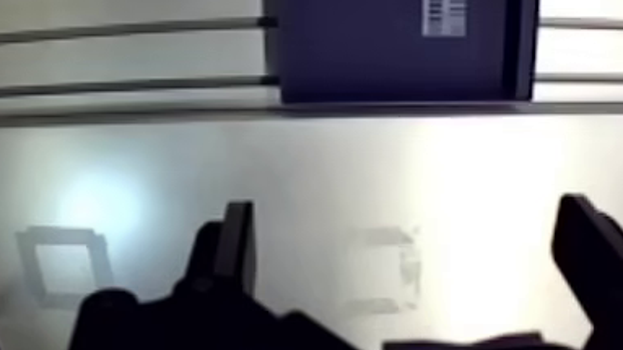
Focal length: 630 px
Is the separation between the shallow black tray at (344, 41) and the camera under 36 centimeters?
nope
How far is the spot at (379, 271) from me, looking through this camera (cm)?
It's 58.3 centimeters away.
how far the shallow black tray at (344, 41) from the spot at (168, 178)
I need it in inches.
It's about 7.6 inches.
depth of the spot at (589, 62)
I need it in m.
0.512 meters, roughly.
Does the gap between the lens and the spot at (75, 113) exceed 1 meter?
nope
